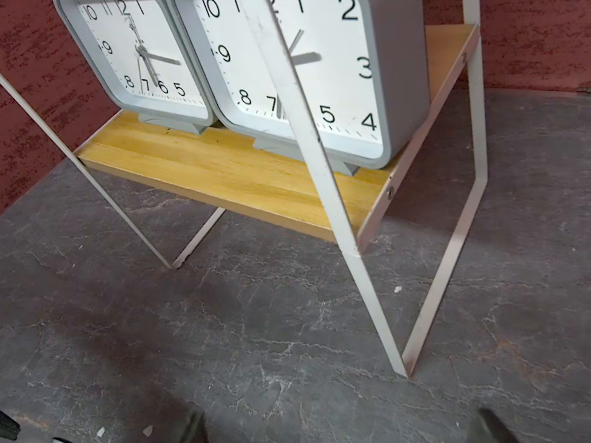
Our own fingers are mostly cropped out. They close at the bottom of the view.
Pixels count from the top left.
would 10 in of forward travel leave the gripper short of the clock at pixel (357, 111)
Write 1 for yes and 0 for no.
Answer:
0
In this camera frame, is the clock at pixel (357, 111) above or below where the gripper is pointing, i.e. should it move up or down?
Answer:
up
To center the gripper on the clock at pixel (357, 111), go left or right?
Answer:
right
